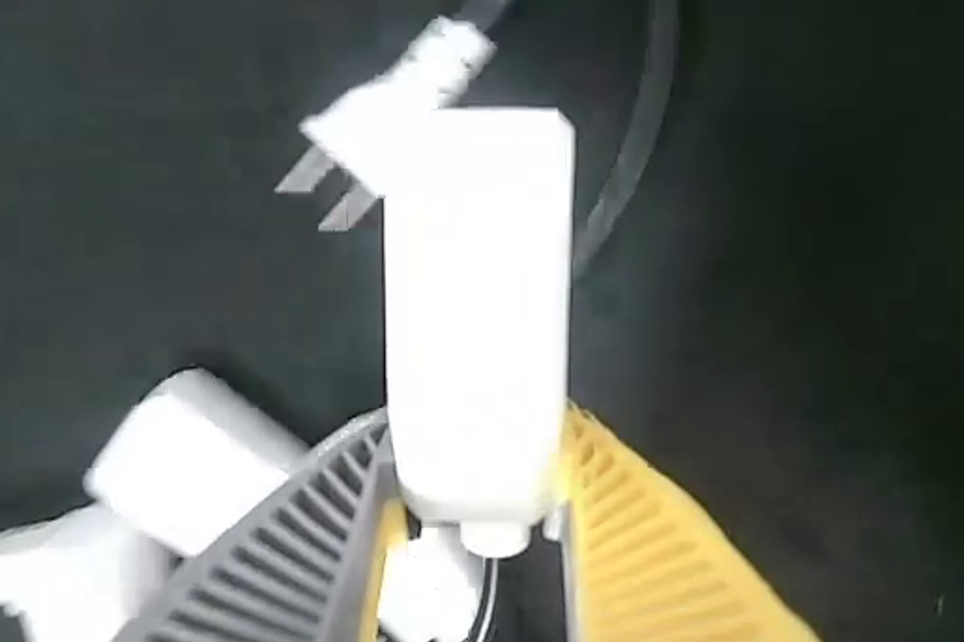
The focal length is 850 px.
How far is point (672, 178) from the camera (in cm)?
19.1
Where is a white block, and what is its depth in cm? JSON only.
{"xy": [476, 300], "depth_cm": 11.4}
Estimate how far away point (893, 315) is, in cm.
19.3
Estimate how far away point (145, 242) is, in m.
0.210
